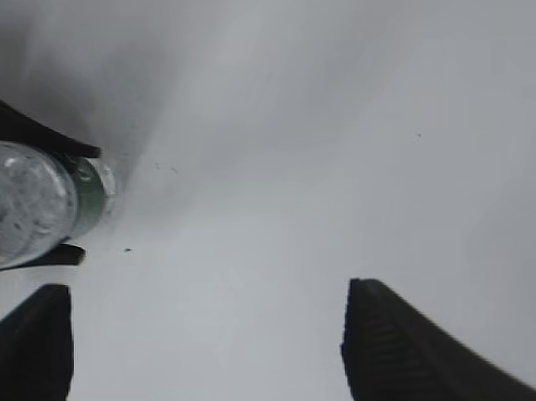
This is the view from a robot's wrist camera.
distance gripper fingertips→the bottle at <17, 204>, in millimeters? 132 millimeters.
